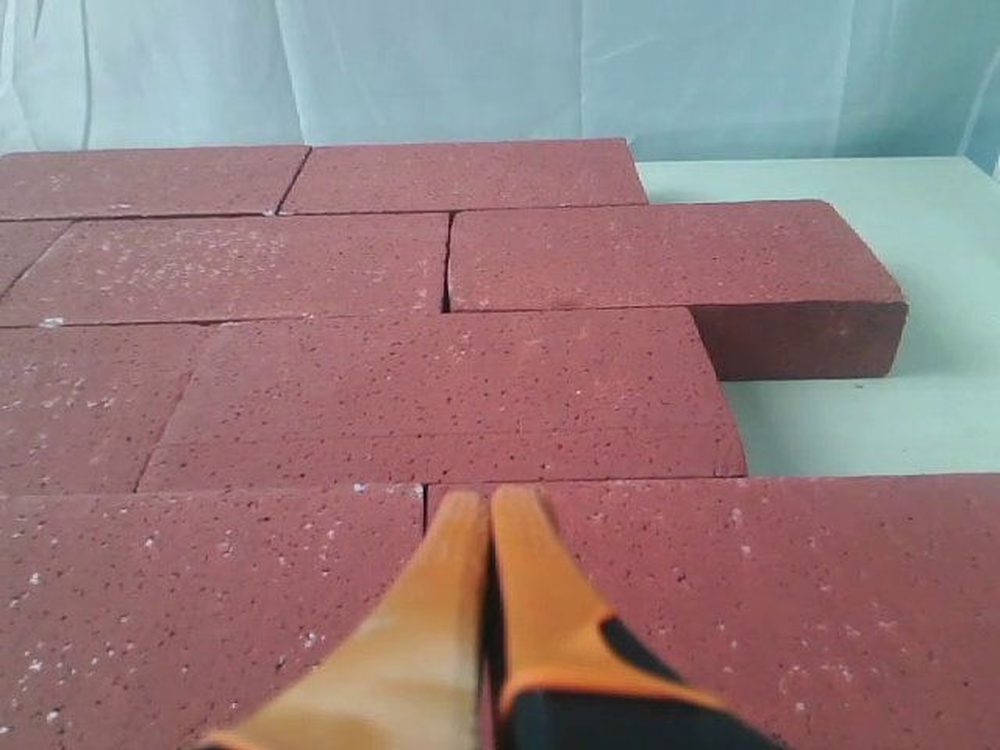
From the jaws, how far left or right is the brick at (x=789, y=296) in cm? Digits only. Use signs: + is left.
-15.4
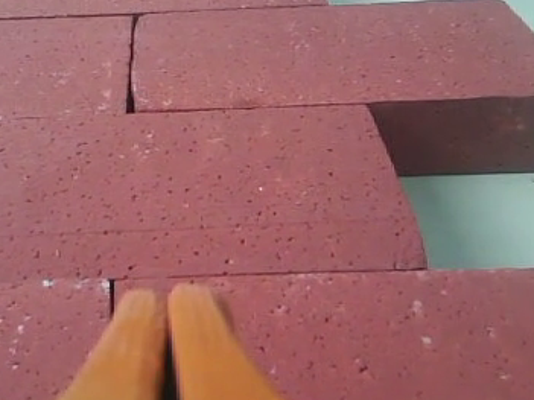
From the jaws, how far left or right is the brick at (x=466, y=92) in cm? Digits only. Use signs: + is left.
-15.7
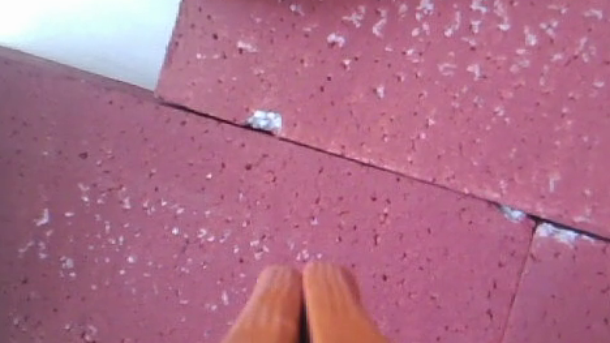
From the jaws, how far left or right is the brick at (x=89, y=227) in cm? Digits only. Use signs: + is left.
7.3
